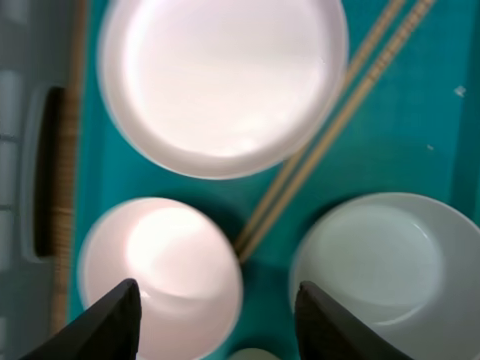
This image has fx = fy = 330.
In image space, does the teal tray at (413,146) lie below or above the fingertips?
Above
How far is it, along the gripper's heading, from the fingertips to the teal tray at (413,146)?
0.149 m
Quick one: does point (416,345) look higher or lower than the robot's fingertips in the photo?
Lower
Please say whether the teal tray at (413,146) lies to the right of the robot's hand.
Yes
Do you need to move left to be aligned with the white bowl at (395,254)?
No
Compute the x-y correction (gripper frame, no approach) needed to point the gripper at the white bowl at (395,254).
0.128 m to the right, then 0.075 m down
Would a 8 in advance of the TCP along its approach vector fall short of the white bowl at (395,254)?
No
